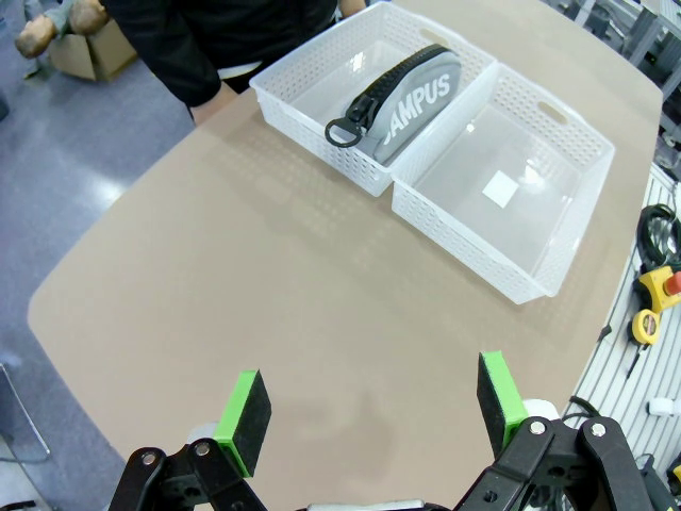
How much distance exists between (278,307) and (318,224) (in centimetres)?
10.9

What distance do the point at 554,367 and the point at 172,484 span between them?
0.440m

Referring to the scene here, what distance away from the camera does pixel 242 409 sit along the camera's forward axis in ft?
0.369

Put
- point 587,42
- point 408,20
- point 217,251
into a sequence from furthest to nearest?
point 587,42 → point 408,20 → point 217,251

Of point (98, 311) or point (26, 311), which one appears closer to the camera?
point (98, 311)

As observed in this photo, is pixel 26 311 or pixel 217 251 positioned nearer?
pixel 217 251

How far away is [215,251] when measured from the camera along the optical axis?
1.414 feet

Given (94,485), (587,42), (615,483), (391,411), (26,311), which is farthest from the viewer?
(26,311)

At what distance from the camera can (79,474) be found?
1036 millimetres

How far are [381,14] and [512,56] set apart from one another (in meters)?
0.266

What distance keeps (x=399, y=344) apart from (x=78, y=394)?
14.78 inches

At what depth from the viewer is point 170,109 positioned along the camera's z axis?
1.658 meters

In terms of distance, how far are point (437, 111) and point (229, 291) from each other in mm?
378

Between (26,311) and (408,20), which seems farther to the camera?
(26,311)

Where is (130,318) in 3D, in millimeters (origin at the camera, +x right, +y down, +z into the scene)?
(-244, 65, 394)

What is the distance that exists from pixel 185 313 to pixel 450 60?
0.462 metres

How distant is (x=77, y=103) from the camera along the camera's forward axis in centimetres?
166.9

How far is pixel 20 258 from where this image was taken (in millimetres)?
1324

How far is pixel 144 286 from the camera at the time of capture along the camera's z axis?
16.12 inches

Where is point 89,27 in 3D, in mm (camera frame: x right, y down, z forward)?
(-1220, -1131, 1320)

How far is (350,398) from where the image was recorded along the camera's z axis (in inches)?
14.98

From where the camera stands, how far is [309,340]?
400 mm

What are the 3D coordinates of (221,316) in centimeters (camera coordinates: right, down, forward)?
(-13.2, 5.9, 40.4)
